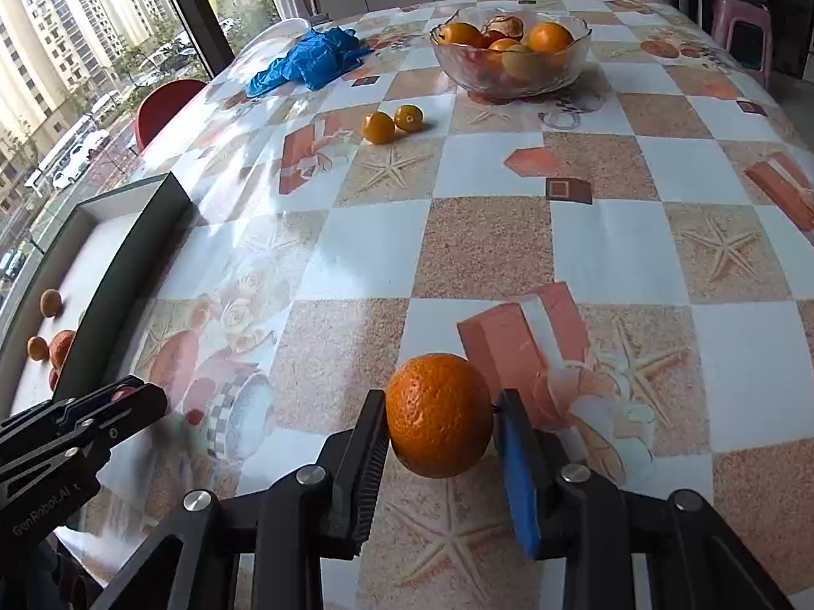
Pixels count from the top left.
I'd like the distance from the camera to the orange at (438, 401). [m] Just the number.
0.096
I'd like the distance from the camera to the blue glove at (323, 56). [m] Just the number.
0.333
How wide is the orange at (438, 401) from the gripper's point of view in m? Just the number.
0.028
